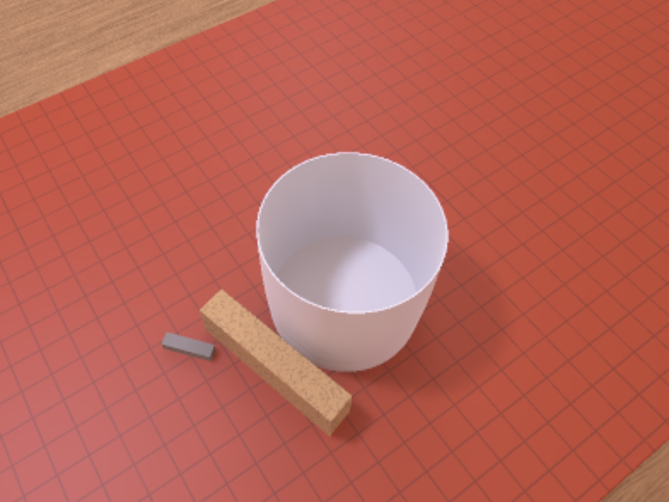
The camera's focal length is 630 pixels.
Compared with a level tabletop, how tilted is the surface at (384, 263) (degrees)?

1 deg.

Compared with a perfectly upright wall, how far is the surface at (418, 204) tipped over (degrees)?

0 deg.

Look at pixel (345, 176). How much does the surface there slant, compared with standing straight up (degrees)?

1 deg.

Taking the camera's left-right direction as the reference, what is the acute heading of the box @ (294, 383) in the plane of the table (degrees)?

39 deg.

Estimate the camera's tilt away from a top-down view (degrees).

31 deg.

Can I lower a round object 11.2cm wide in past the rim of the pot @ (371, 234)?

Yes.

